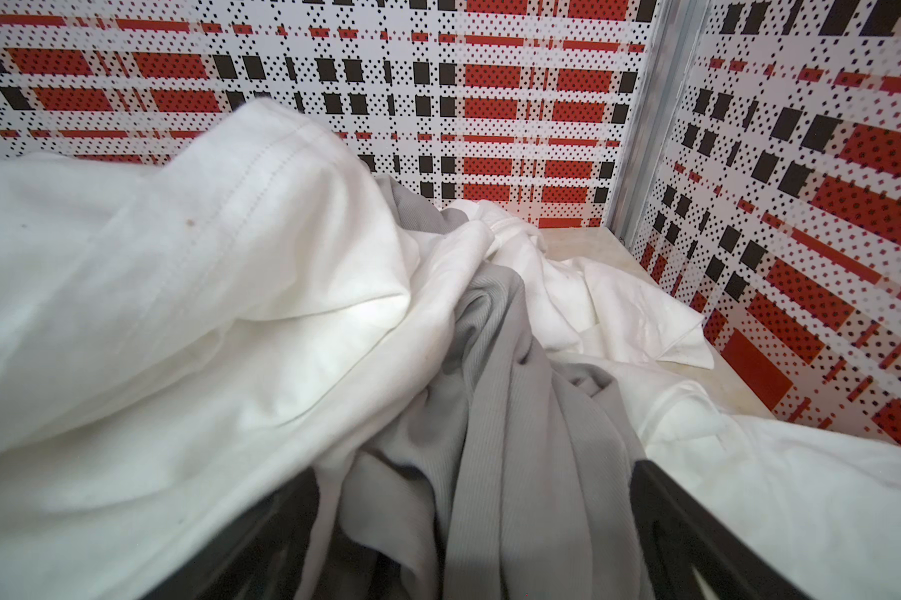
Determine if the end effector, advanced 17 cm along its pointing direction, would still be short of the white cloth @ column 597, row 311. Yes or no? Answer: no
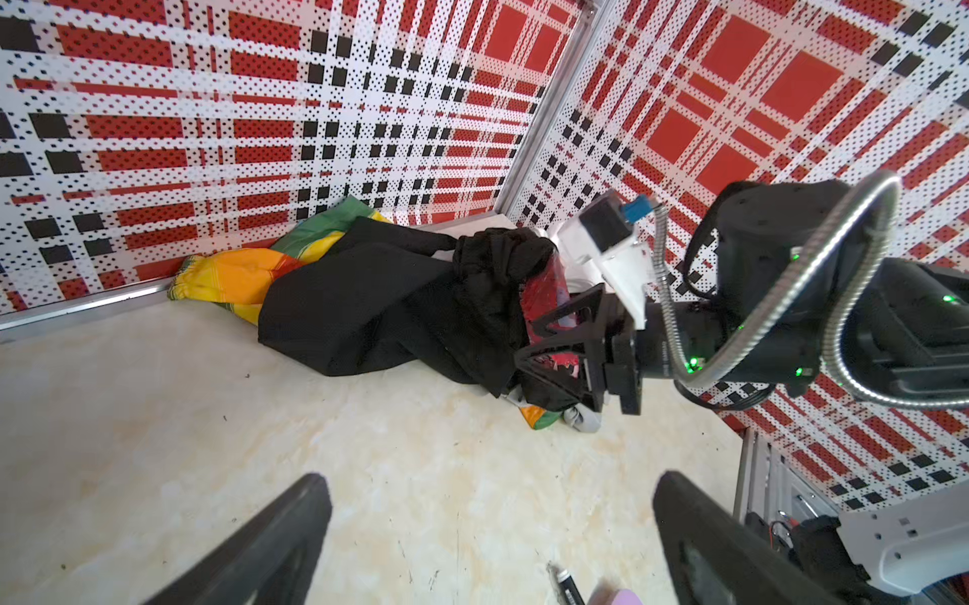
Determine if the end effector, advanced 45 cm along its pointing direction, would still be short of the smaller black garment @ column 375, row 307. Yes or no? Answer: no
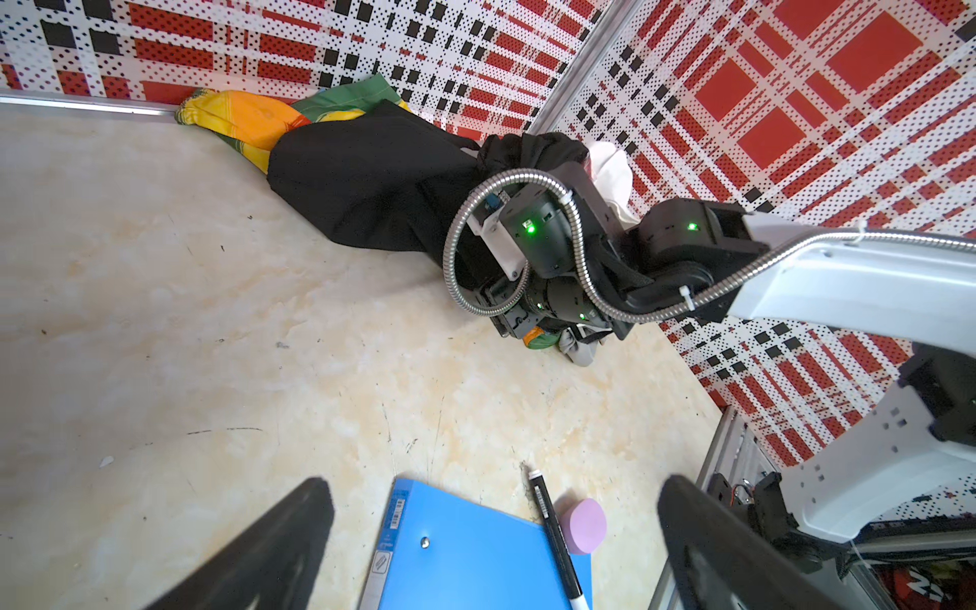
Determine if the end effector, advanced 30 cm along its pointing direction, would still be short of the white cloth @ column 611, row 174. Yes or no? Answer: yes
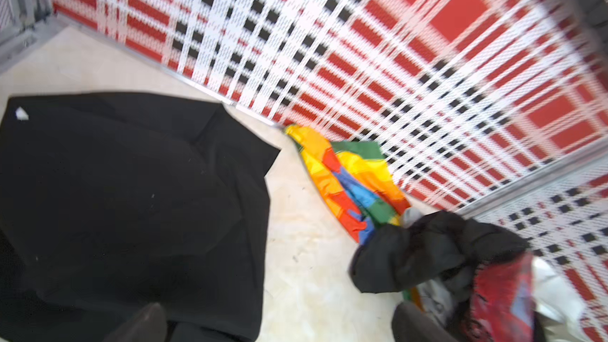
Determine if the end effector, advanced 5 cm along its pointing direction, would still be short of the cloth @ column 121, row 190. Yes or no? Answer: yes
